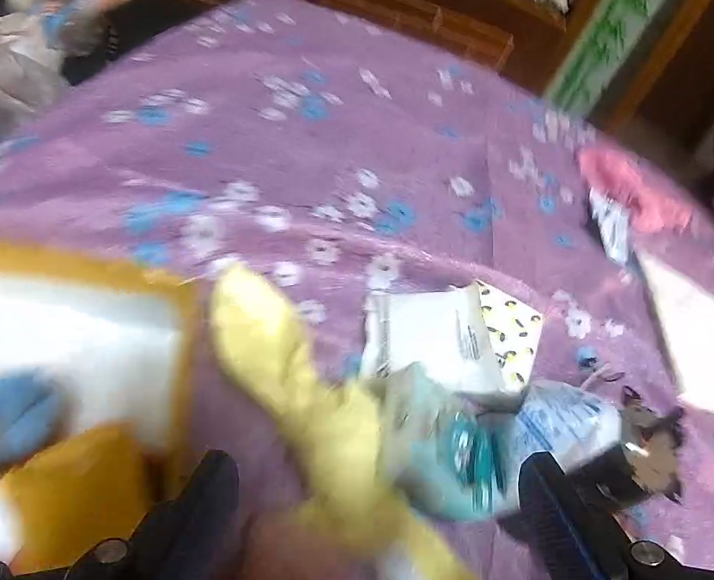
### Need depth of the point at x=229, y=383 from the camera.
22.9 centimeters

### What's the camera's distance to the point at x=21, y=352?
19.3 centimeters

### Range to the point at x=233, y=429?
21.4 centimeters

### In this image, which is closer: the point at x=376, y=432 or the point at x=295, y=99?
the point at x=376, y=432

